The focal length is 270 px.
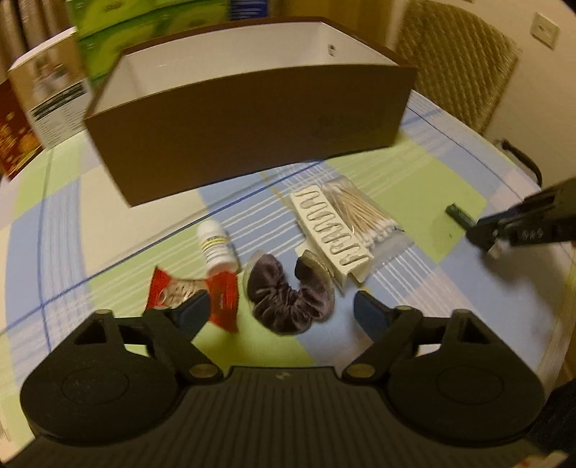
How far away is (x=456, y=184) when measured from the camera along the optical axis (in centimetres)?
28.8

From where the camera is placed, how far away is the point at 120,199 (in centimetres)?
26.4

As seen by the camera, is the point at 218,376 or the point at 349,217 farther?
the point at 349,217

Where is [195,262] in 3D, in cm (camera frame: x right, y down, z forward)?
(-7.6, 2.7, 22.4)

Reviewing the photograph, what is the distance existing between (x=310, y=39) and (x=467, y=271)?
427 millimetres

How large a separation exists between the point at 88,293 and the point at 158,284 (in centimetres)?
8.9

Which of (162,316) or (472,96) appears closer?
(162,316)

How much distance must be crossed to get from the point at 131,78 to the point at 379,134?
0.378m

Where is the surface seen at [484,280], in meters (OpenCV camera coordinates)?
(0.202, 0.049, 0.212)

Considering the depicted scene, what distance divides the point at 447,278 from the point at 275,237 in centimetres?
16.7

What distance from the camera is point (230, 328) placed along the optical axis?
0.622 feet

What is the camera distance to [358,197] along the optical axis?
0.242 m

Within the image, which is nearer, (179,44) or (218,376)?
(218,376)

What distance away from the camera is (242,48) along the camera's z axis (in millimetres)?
361

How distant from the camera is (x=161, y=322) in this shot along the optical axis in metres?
0.084

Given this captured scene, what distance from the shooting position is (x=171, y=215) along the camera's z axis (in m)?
0.253

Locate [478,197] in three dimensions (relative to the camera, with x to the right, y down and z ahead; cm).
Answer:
(25.0, -4.4, 27.7)

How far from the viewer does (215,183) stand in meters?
0.277

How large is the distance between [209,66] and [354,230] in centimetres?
35.6

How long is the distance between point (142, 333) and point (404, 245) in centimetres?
22.4

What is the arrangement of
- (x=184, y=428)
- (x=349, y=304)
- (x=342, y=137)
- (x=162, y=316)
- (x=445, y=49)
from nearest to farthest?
(x=184, y=428), (x=162, y=316), (x=349, y=304), (x=342, y=137), (x=445, y=49)

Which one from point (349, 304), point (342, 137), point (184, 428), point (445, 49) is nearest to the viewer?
point (184, 428)

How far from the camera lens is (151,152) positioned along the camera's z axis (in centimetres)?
21.5
